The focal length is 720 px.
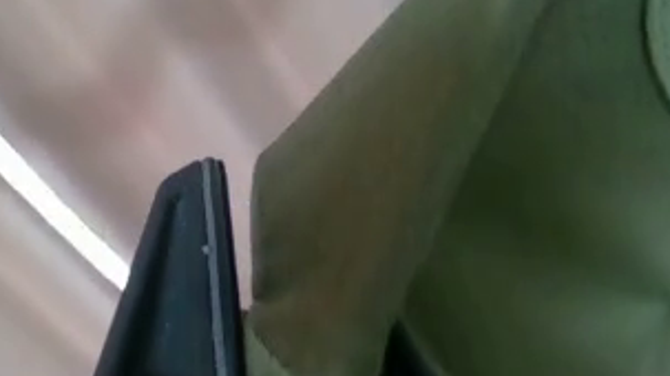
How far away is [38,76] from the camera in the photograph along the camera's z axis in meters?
0.547

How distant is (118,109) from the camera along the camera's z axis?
591mm

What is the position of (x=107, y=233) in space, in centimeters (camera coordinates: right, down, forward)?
(-21.5, 4.2, 65.9)

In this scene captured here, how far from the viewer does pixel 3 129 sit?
55.4 centimetres

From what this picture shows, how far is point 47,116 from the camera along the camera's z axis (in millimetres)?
566

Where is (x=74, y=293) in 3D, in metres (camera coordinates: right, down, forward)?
(-0.251, 0.101, 0.663)

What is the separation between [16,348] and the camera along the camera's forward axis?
2.200ft

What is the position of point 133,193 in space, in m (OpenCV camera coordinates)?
(-0.185, 0.004, 0.645)

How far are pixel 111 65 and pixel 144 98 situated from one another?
0.140 ft

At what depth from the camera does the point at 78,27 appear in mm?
543

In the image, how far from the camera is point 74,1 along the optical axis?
53.2 cm

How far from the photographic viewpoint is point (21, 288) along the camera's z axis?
0.633m

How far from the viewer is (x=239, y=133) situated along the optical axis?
680 millimetres
